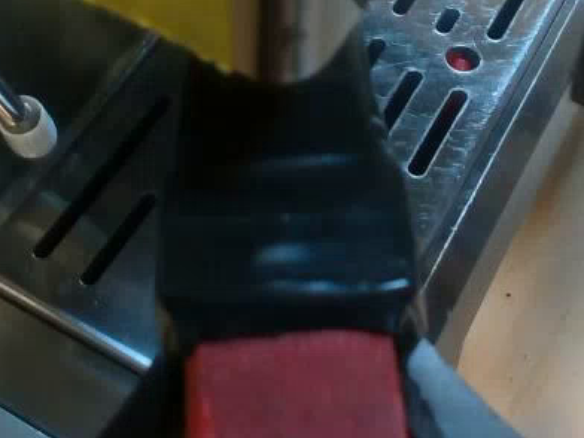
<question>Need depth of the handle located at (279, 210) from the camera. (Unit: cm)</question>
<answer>9.0 cm</answer>
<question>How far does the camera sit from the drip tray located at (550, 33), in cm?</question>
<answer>29.8 cm</answer>
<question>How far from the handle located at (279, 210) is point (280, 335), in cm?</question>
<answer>1.3 cm</answer>
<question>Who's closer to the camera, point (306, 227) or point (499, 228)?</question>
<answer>point (306, 227)</answer>
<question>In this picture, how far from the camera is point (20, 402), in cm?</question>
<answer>23.3 cm</answer>
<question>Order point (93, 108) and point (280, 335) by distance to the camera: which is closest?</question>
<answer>point (280, 335)</answer>
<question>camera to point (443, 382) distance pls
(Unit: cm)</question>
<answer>9.6 cm</answer>
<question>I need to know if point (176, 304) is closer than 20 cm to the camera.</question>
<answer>yes</answer>
